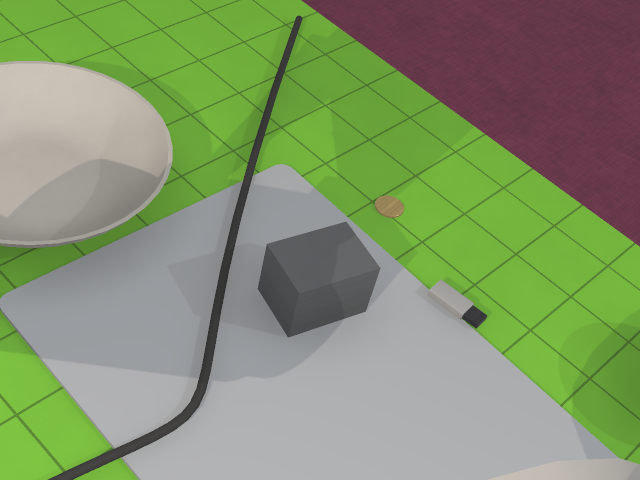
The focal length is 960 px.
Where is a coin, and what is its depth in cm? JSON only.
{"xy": [389, 206], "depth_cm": 71.2}
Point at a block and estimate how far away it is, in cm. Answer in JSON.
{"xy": [317, 278], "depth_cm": 59.0}
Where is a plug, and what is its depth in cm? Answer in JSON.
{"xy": [457, 304], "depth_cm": 64.6}
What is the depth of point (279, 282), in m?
0.60
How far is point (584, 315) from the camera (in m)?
0.67
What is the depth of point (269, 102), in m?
0.76
